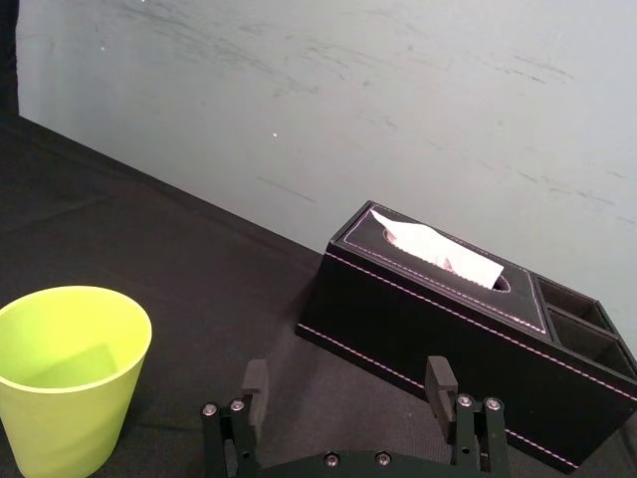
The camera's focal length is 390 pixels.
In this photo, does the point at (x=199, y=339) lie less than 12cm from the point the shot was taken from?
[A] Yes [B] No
B
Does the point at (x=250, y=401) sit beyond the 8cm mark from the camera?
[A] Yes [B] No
A
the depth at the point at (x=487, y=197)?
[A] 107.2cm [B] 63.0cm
B
